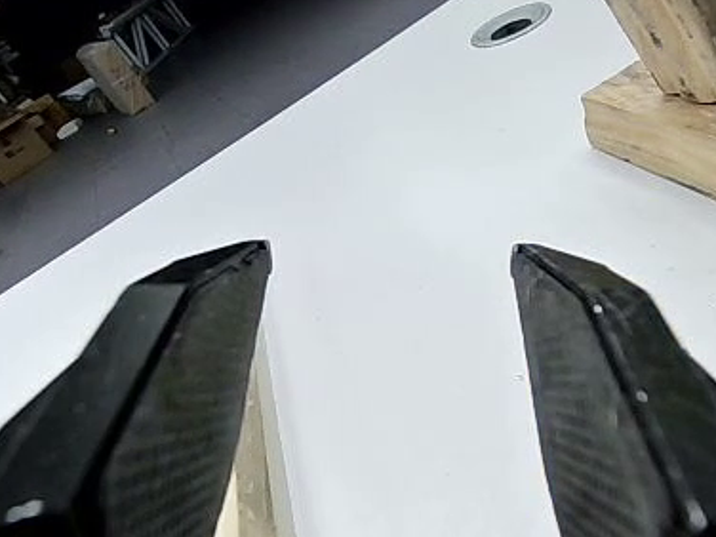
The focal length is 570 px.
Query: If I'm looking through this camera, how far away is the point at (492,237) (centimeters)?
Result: approx. 23.2 centimeters
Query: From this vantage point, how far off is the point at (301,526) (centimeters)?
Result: approx. 17.6 centimeters
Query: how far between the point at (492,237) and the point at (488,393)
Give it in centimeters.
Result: approx. 7.6 centimeters
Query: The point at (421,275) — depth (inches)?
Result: approx. 9.3 inches
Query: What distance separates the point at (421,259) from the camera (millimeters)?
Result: approx. 242 millimeters
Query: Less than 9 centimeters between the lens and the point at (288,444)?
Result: no
